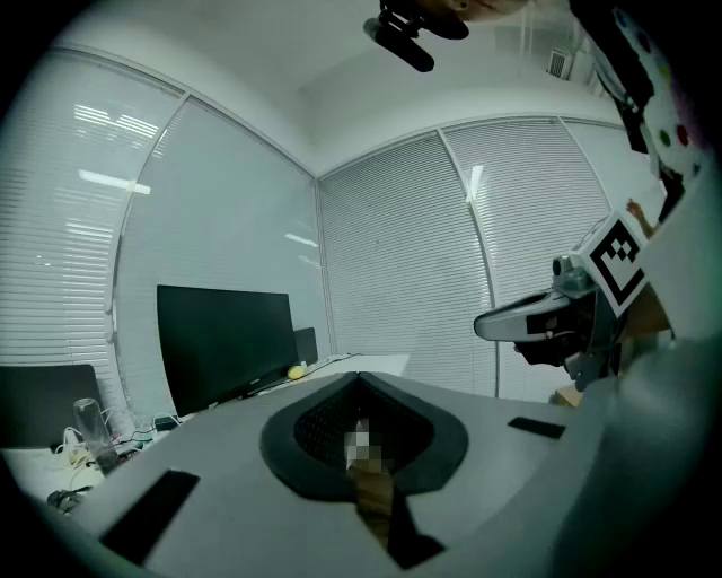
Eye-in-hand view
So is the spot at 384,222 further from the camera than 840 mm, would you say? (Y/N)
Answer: Y
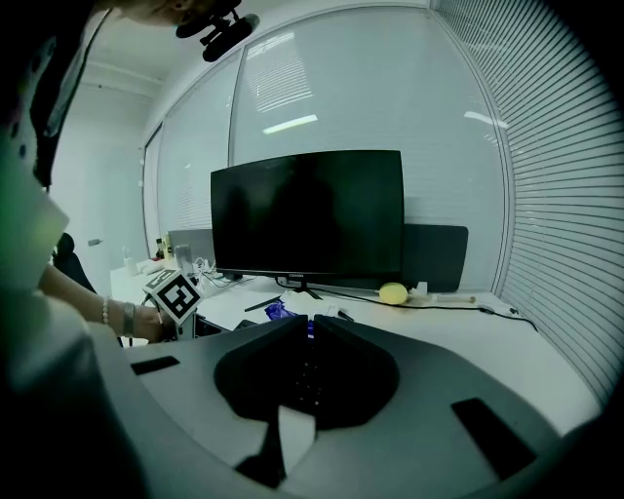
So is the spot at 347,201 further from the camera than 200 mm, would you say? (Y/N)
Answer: Y
